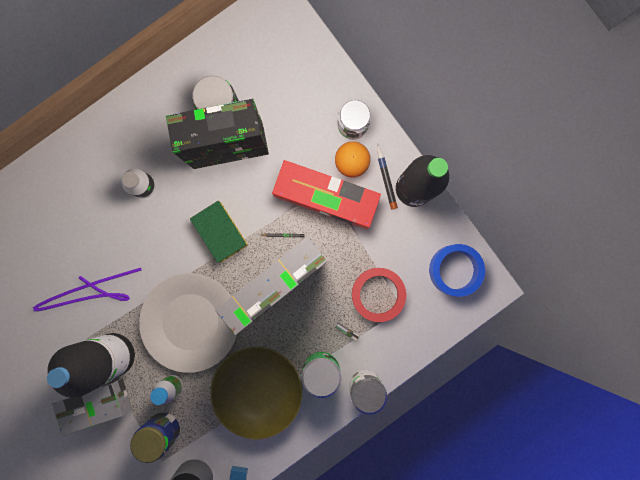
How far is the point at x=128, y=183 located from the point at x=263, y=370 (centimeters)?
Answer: 45 cm.
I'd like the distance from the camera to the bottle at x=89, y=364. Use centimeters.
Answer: 120 cm.
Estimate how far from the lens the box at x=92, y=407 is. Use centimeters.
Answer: 137 cm.
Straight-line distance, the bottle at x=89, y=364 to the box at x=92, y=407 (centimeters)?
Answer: 21 cm.
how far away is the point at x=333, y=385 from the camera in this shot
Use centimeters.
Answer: 134 cm.
